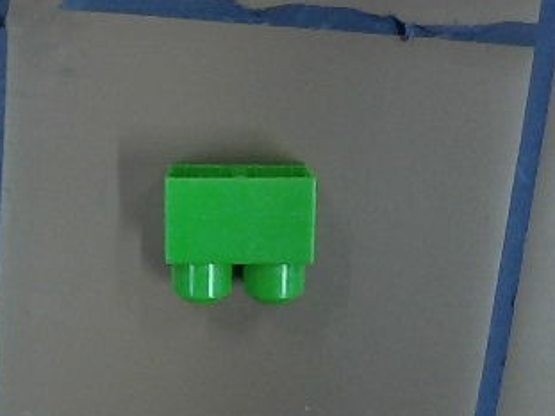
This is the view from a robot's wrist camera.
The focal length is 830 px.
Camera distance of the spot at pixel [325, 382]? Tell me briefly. 15.7in.
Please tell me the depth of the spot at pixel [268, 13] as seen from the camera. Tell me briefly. Approximately 14.2in.
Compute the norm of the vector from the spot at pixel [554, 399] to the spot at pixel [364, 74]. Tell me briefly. Best guess: 7.1in.
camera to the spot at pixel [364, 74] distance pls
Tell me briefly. Around 14.6in.
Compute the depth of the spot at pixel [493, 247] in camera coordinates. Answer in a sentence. It's 15.4in away.
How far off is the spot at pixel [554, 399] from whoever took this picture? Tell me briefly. Around 16.2in.
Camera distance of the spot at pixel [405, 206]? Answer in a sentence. The depth is 15.2in.
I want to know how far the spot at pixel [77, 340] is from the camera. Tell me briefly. Roughly 15.1in.
